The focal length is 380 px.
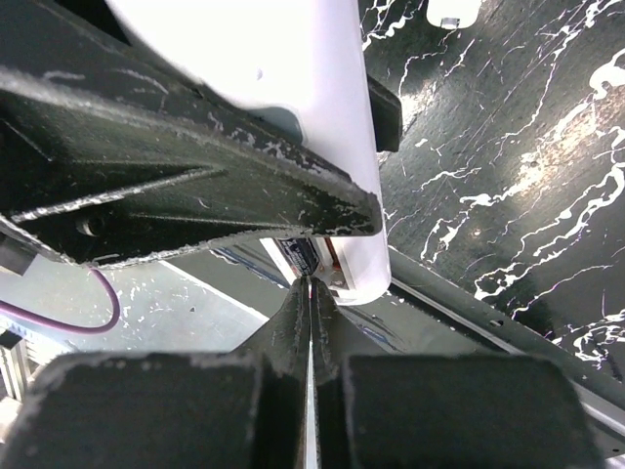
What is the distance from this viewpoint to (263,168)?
0.073 metres

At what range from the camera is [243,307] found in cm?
42.4

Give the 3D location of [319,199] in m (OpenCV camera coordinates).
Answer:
(0.001, -0.008, 0.079)

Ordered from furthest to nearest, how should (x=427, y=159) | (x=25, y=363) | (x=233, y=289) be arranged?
(x=25, y=363) → (x=233, y=289) → (x=427, y=159)

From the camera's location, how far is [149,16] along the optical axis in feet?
0.198

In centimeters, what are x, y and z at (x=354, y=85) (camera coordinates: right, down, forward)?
(0.7, -2.9, 7.3)

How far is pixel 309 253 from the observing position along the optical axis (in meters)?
0.132

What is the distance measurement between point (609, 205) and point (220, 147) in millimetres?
285

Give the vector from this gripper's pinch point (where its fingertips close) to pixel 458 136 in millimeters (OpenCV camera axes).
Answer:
(97, -88, 106)

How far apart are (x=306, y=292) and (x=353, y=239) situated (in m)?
0.026

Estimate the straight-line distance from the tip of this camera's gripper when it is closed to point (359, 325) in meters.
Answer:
0.259

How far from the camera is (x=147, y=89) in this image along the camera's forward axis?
63mm

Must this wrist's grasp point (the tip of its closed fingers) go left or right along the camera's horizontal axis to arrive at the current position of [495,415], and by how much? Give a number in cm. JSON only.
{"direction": "right", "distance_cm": 1.6}

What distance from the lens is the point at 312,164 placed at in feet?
0.245

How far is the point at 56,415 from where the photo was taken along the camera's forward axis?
0.031m

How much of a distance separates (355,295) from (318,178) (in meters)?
0.078

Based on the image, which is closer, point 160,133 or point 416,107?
point 160,133

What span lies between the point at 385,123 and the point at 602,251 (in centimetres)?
26.8

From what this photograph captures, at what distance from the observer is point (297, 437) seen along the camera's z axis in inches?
2.45

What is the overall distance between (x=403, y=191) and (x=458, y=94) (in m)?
0.079

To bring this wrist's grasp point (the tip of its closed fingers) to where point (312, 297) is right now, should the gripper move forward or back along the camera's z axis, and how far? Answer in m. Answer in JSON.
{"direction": "back", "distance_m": 0.027}

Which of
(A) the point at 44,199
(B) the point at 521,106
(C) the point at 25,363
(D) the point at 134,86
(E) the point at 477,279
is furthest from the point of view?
(C) the point at 25,363

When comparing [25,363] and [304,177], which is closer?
[304,177]

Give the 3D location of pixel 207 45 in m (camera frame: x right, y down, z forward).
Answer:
(-0.018, -0.032, 0.062)

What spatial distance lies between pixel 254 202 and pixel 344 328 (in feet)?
0.123

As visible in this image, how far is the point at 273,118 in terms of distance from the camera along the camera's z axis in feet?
0.238

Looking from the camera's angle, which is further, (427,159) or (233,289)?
(233,289)
